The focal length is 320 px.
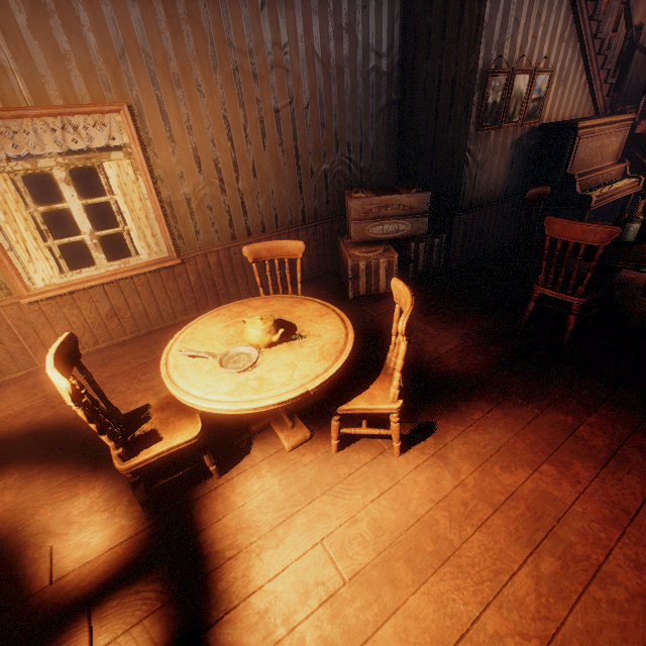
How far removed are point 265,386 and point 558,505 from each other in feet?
6.47

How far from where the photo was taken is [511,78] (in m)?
4.20

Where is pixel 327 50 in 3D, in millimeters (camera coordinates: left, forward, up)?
(-57, 4074, 3431)

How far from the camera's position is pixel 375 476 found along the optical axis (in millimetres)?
2273

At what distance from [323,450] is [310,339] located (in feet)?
2.88

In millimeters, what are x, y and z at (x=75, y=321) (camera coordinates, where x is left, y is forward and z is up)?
(2844, 3707, 17)

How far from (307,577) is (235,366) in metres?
1.27

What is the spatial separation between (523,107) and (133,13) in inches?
192

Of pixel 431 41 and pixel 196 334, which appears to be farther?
pixel 431 41

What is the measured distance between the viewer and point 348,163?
16.0 ft

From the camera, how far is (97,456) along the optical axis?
8.55 feet

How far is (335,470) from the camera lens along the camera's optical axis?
234 cm

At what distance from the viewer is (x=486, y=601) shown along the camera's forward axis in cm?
166

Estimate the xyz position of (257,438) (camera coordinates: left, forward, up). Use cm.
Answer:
(53, 263, -94)

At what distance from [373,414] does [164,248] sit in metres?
3.11

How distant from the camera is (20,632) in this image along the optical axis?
1.70 metres

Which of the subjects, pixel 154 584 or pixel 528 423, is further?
pixel 528 423

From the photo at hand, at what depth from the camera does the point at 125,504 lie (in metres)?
2.25

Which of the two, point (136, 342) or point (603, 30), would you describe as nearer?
point (136, 342)

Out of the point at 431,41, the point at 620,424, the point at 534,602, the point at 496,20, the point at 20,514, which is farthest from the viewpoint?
the point at 431,41

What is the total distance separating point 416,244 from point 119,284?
153 inches

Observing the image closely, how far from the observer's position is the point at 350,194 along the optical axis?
4648mm

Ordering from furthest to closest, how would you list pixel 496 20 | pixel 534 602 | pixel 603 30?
pixel 603 30, pixel 496 20, pixel 534 602
